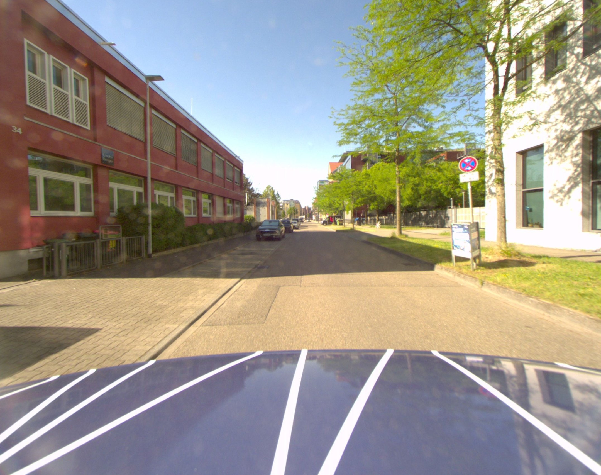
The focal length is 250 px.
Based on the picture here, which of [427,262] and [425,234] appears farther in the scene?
[425,234]

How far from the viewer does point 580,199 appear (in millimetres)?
9337

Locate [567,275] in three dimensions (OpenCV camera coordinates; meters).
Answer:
(6.64, 0.92, 6.24)

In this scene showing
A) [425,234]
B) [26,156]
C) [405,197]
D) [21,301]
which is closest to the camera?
[21,301]

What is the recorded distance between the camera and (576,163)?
9341mm

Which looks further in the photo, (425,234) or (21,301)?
(425,234)

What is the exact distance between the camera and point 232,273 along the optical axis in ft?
27.2

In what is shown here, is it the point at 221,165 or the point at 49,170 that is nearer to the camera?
the point at 49,170

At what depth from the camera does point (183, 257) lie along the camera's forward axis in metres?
11.3

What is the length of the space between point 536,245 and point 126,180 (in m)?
19.7

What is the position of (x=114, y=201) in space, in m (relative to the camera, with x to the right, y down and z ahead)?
(-7.88, -1.55, 10.78)

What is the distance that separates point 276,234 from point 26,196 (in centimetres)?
1318

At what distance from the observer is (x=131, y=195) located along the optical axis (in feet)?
39.0

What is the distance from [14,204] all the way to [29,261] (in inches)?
63.1

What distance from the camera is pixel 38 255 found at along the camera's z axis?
6.39m

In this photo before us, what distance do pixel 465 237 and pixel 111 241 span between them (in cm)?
1147

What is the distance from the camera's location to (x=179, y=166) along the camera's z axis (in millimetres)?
15622

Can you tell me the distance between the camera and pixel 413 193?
28.4 m

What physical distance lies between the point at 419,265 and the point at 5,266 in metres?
11.8

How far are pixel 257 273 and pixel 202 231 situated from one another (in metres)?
8.38

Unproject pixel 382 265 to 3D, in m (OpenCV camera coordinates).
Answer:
(3.00, 1.02, 9.24)

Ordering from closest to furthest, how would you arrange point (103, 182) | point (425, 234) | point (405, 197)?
point (103, 182) < point (425, 234) < point (405, 197)

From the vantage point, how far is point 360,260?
34.3 feet
